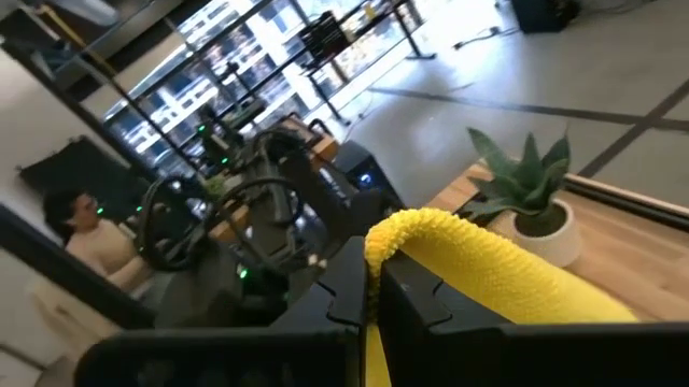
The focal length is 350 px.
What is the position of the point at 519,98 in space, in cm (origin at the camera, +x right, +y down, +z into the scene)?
(132.7, -71.5, 260.7)

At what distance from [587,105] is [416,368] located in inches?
101.88

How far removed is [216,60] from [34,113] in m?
1.718

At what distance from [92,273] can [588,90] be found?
269.1 cm

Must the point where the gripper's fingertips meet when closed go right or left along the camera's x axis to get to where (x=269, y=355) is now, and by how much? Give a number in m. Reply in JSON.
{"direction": "left", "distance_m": 0.018}

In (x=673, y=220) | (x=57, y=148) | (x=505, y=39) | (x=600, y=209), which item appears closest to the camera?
(x=673, y=220)

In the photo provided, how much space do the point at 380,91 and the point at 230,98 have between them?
5.953 feet

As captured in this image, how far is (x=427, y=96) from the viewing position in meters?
3.626

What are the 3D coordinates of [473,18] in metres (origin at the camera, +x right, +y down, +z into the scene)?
(1.540, -2.063, 4.093)

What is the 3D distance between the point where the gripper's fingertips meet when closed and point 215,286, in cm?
15.5

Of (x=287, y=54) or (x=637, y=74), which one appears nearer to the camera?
(x=637, y=74)

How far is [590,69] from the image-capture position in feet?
7.768

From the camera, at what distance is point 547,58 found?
9.173 ft

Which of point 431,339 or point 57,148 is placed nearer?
point 431,339

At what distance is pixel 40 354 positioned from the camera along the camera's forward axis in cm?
340.6

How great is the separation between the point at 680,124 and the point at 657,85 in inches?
15.59

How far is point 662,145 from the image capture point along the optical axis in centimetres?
160.2

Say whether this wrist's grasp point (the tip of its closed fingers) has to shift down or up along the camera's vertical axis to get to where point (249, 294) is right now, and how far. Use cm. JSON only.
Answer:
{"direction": "down", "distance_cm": 4.8}

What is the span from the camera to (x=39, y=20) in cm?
296.2

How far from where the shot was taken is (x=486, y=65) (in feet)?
11.113

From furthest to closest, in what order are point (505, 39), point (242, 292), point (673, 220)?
point (505, 39)
point (673, 220)
point (242, 292)

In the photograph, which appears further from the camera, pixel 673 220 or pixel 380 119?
pixel 380 119

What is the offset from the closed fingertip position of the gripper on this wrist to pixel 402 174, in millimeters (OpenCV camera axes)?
(455, -166, 2633)

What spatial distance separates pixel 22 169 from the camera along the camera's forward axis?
3020 mm

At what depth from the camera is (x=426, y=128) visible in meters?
3.082

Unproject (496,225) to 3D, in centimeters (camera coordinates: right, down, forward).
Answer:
(31.5, 6.5, 71.1)
